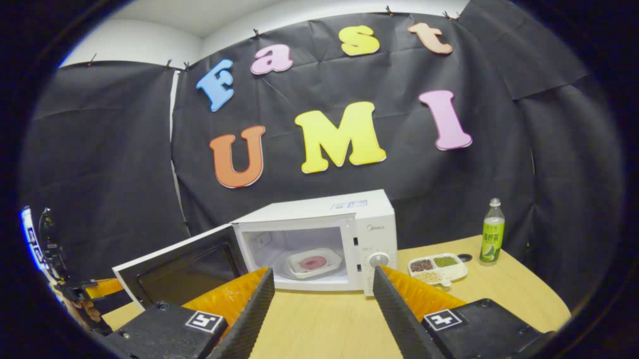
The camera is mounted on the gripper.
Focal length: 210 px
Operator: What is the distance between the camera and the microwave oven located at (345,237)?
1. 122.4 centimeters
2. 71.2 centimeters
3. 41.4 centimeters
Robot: 3
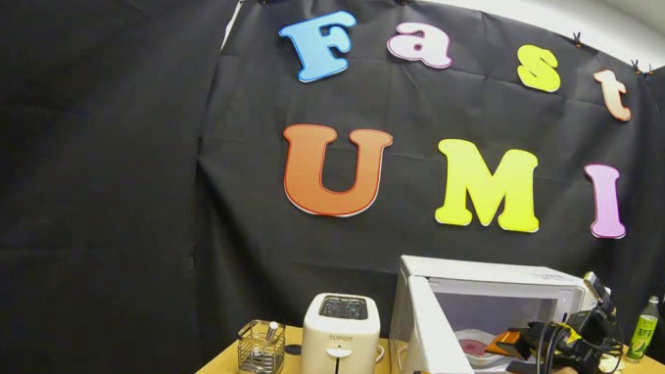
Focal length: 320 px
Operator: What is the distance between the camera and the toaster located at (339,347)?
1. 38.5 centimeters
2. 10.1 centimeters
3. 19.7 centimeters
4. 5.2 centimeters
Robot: 1
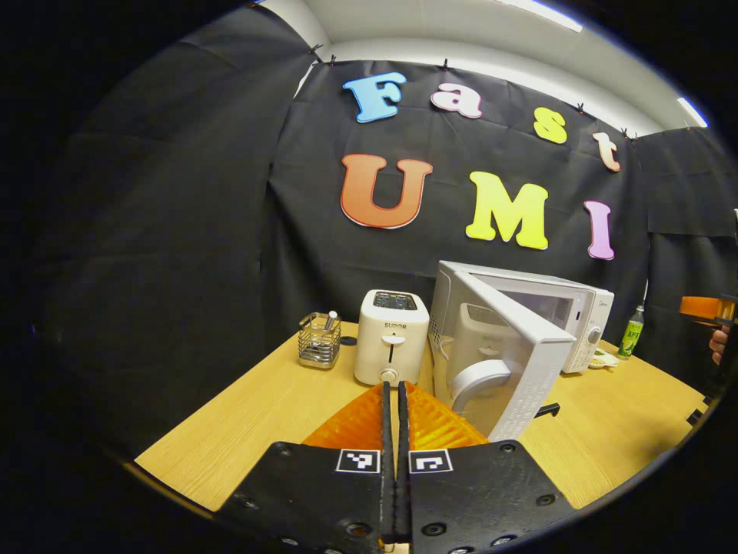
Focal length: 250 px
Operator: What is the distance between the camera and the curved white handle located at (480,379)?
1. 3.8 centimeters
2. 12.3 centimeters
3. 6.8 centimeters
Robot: 2
